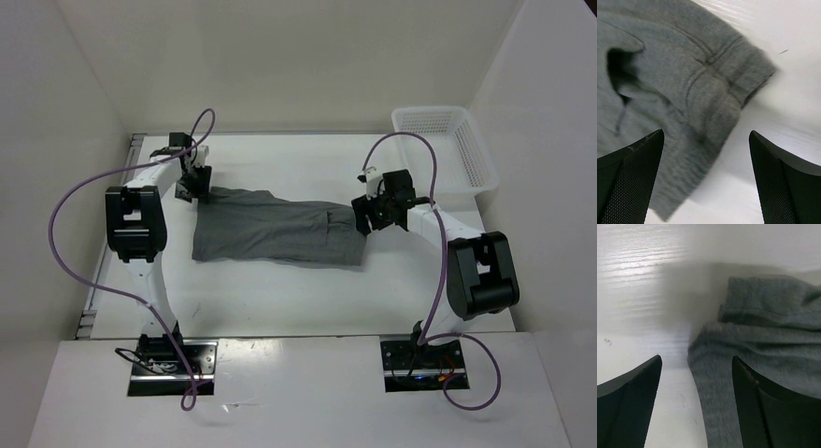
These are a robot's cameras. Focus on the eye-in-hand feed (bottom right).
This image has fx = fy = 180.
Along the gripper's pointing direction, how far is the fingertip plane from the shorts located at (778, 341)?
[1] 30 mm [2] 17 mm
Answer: [2]
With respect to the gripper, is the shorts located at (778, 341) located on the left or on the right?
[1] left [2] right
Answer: [2]
